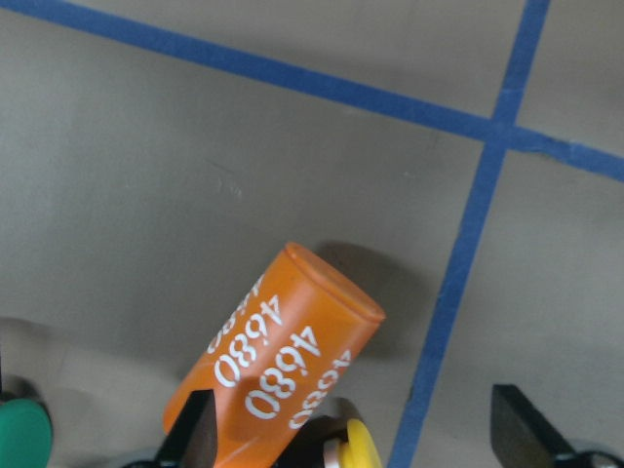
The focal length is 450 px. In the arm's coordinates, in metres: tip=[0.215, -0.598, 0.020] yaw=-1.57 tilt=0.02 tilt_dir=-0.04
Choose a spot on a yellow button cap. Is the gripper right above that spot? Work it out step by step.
Yellow button cap: pixel (364, 450)
Going straight down, the gripper lands at: (342, 359)
Offset right in the picture ≈ 0.006 m
Offset up in the picture ≈ -0.028 m
Picture right, in the arm's axes = (cos(yaw), sin(yaw)) = (cos(-1.57), sin(-1.57)) = (0.001, -1.000)
Picture up, in the arm's axes = (-sin(yaw), cos(yaw)) = (1.000, 0.001)
Move = offset right × picture right + offset up × picture up = 0.006 × (0.001, -1.000) + (-0.028) × (1.000, 0.001) = (-0.028, -0.006) m
New position = tip + move = (0.215, -0.598) + (-0.028, -0.006) = (0.187, -0.604) m
Length of the move = √((-0.028)² + (-0.006)²) = 0.029 m
Lined up (within 0.02 m)? 0.029 ≥ 0.02, so no
